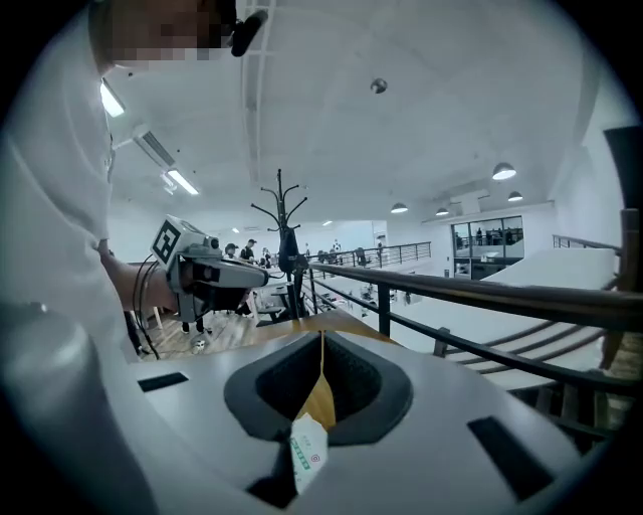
**In this picture, how far from the camera is the coat rack at column 285, row 232? Measure in centimetres. Number only.**
95

**what is distance of the point at column 345, row 205 to the camera
Measure in centimetres. Number only.**
495

**Give the depth of the point at column 261, row 129 relative to the camera. Measure in centimetres. Number only.**
228

**please estimate depth for the point at column 219, row 208
Measure in centimetres. Number only.**
409

**Which of these two is further from the camera: the point at column 448, row 174, the point at column 273, row 320?**
point at column 448, row 174

**What's the distance to the point at column 394, row 187 from the camera position? Measure in centimetres. Number only.**
506

**Distance of the point at column 378, row 208 from the lens? Measure in centimetres. Number only.**
531

